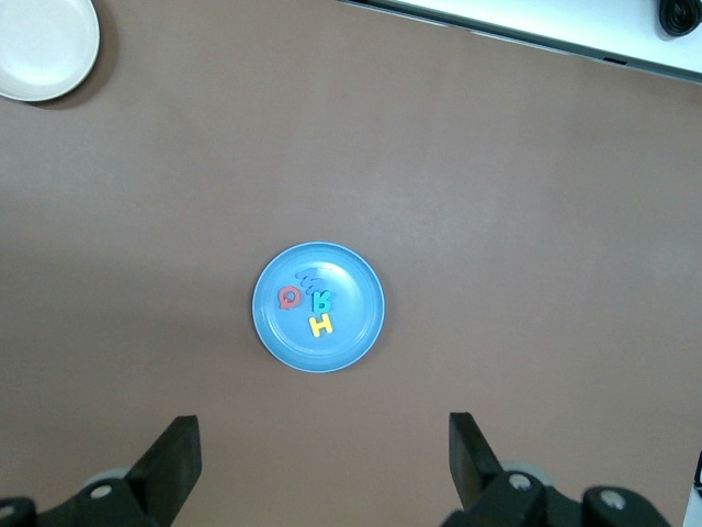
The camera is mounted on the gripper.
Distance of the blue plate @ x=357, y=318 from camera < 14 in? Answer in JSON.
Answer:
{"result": false}
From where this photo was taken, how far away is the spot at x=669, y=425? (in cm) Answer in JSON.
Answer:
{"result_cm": 69.4}
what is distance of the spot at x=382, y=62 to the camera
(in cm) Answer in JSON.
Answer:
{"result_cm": 64.8}
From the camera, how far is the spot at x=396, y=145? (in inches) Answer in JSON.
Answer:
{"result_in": 25.8}
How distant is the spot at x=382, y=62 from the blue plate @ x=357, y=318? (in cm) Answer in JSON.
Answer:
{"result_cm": 39.6}
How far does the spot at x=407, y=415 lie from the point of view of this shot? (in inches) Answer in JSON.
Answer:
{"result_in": 26.5}
